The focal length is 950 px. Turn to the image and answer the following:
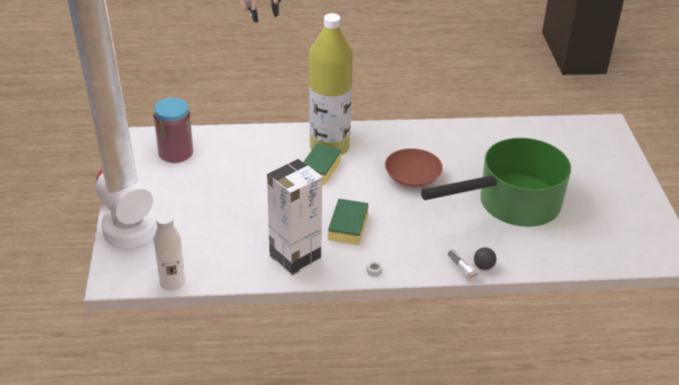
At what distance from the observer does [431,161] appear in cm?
200.0

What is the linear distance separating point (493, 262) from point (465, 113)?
80.34 inches

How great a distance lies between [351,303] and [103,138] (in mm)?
1418

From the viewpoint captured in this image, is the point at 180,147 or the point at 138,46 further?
the point at 138,46

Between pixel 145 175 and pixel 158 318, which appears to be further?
pixel 158 318

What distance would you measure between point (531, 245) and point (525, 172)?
213 millimetres

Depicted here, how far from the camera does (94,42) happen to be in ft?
5.022

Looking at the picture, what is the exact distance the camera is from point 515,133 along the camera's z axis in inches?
83.36

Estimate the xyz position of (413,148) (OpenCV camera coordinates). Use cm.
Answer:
(15.6, -9.2, 201.3)

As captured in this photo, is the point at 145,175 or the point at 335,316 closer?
the point at 145,175

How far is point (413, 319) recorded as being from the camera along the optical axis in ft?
9.461

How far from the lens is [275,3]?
1.723 m

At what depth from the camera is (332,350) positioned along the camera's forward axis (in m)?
2.781

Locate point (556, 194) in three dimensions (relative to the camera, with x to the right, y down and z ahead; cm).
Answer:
(41.8, 0.4, 183.9)

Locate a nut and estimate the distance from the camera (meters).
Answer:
[374, 266], 1.770 meters

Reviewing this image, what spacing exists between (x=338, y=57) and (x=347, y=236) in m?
0.358

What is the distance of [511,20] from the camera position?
431.8 cm

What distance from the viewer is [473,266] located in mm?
1741

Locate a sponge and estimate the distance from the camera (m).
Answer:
(348, 221), 1.828 m
